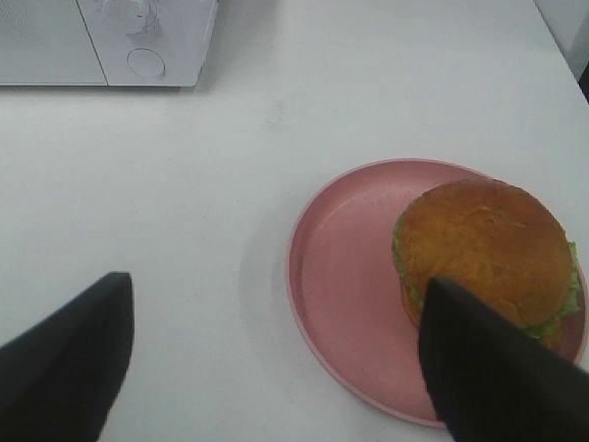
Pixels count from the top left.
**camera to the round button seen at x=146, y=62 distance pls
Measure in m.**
0.501

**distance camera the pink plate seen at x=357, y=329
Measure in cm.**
35.2

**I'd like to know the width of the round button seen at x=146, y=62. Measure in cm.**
3.5

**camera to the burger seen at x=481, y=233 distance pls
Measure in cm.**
28.6

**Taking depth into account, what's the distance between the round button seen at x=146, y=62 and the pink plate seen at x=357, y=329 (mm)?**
322

